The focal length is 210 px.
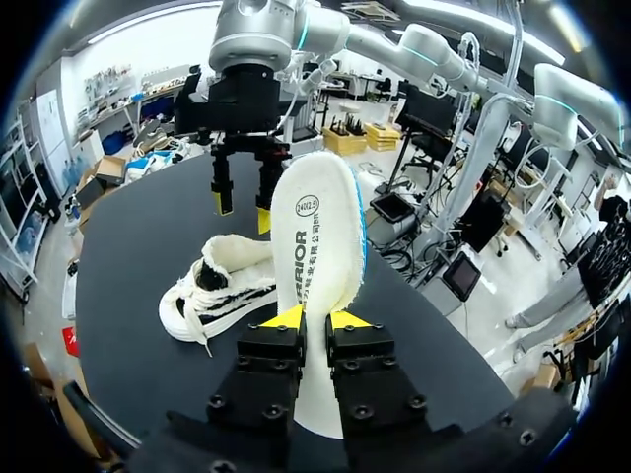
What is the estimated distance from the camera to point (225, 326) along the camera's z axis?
0.866 ft

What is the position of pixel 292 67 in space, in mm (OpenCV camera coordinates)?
(-170, -1110, 1081)

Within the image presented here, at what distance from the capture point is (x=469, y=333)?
39.50 inches

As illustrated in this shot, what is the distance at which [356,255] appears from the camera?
0.105 metres

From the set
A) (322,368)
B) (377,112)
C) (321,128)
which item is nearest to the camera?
(322,368)

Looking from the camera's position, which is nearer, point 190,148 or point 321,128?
point 190,148

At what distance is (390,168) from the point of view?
7.604 feet

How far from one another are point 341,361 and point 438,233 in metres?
1.171

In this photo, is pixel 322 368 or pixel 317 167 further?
pixel 317 167

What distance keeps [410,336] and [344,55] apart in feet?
18.858

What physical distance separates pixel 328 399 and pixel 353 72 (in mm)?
6002

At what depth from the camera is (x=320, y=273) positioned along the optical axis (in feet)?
0.363

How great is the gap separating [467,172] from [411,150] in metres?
2.349

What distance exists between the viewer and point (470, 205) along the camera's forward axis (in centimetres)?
113.4

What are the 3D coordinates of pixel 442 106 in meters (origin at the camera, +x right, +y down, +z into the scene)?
(0.881, -0.882, 1.084)

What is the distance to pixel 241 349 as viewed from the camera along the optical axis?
0.240 feet

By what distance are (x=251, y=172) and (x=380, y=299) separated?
45.8cm

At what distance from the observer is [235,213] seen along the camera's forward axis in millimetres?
435

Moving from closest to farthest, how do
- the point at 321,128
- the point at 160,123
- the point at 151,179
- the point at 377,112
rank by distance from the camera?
the point at 151,179, the point at 160,123, the point at 321,128, the point at 377,112

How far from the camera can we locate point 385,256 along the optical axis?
1233 mm

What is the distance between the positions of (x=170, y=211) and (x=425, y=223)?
137.4cm

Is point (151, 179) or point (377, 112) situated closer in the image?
point (151, 179)

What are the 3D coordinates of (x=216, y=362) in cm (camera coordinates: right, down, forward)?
(-14.7, 19.0, 23.3)
